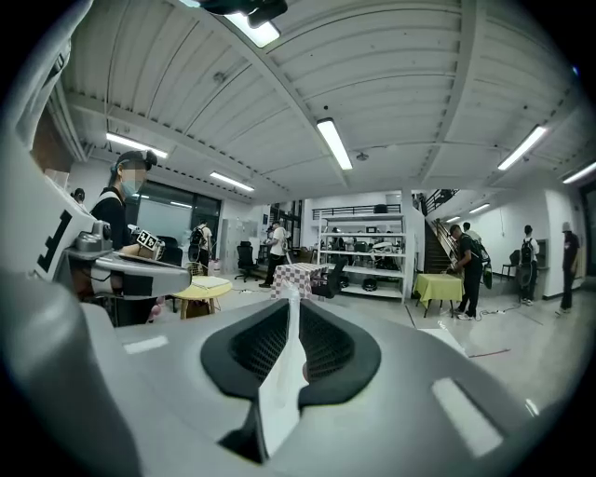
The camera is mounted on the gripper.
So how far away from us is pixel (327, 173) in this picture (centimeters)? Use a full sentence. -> Relative to the camera, pixel (327, 173) sits at a depth of 330.5 cm.
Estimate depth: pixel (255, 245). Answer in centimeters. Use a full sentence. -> Looking through the camera, pixel (255, 245) is about 507.9 cm away.
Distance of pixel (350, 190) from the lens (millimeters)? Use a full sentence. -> Measured from the camera, pixel (350, 190) is 3710 mm away.
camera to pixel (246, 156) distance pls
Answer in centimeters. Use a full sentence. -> The range from the camera to pixel (246, 156) is 270.9 cm.
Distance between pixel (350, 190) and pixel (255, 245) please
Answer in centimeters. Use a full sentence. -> The segment joining pixel (350, 190) and pixel (255, 245) has a length of 372.3 cm.
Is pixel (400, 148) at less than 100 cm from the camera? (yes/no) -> no
